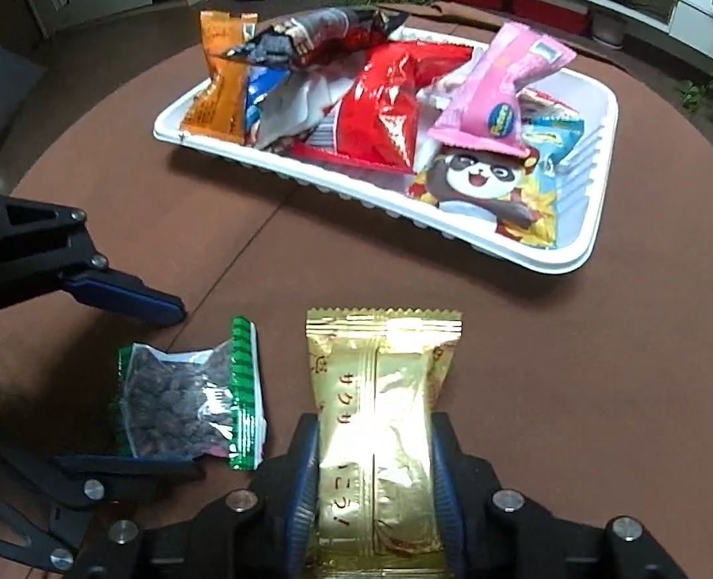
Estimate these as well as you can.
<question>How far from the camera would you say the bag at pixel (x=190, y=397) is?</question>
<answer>5.6 inches.</answer>
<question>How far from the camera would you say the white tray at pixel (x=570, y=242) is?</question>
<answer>5.9 inches.</answer>
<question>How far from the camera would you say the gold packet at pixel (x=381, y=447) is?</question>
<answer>3.9 inches.</answer>
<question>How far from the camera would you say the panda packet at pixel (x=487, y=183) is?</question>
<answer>6.8 inches.</answer>
